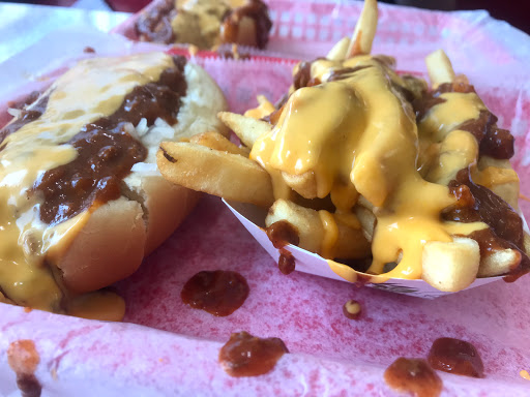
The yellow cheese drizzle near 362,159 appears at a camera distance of nine inches.
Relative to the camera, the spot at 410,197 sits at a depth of nine inches.
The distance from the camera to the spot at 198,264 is twelve inches.
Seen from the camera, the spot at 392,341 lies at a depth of eleven inches.
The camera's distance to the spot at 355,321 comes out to eleven inches.
